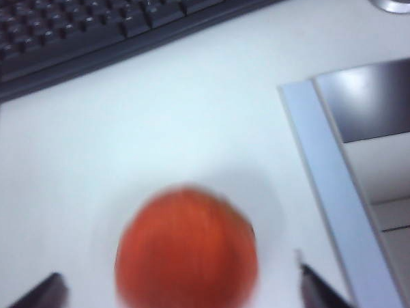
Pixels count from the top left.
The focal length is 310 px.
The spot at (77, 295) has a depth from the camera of 0.195 metres.
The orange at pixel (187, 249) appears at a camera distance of 0.142 metres.
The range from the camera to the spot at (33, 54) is 0.275 metres.
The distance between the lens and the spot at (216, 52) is 0.285 metres.
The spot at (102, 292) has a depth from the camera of 0.195 metres.
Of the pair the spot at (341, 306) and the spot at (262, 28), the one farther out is the spot at (262, 28).
